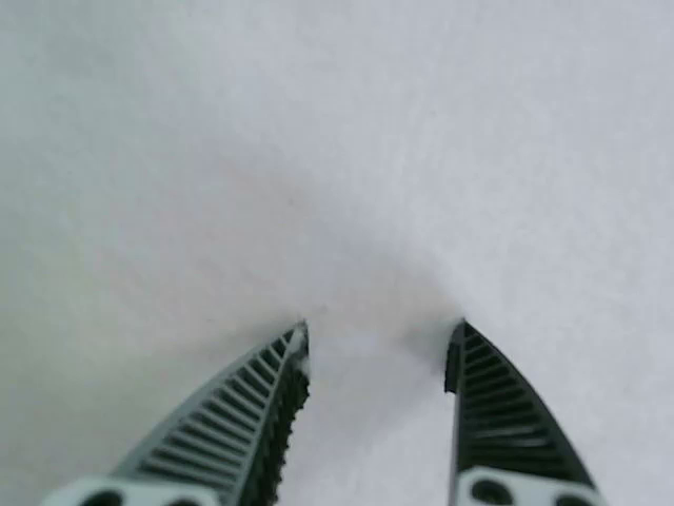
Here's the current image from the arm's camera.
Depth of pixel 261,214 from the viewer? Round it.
13 cm.
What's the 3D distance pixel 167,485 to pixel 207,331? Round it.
7 cm.
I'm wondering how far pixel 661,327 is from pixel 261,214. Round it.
12 cm.
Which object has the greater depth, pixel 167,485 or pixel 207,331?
Pixel 207,331.
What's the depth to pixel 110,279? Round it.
14 cm.
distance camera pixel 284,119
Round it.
13 cm.
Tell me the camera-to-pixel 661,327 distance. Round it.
14 cm.
